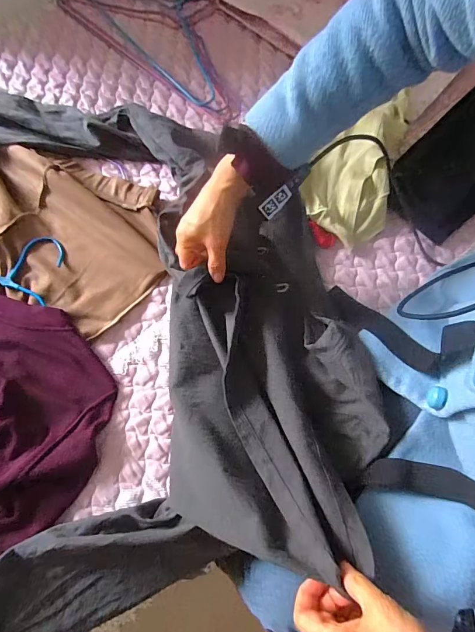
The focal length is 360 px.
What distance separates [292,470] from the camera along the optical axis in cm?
36.1

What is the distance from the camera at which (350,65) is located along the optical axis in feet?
0.978

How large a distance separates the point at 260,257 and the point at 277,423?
233 millimetres

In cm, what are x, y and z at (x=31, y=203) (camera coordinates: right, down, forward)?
(-30.7, -16.3, 53.4)

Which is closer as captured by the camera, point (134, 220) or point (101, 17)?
point (134, 220)

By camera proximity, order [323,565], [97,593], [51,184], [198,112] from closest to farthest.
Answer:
[323,565] → [97,593] → [51,184] → [198,112]

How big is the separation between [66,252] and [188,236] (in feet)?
0.696

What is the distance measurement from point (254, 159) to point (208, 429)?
0.281 metres

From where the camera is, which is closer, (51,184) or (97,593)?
(97,593)

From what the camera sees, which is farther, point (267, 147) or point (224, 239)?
point (224, 239)

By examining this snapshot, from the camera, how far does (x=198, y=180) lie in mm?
465

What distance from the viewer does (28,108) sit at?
21.68 inches

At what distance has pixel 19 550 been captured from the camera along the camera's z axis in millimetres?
353

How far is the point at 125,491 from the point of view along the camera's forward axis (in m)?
0.408

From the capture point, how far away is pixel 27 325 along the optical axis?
0.472m

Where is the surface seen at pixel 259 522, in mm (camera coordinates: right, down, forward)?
(20, 198, 323)

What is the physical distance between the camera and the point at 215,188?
0.379 m

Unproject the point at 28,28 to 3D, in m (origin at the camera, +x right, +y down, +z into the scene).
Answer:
(-0.369, -0.500, 0.660)

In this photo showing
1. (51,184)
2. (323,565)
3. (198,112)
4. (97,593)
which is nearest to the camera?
(323,565)

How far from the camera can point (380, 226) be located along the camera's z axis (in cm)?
54.1

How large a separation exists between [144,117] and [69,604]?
2.055 feet

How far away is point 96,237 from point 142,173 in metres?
0.134

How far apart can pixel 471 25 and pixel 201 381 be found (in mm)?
374
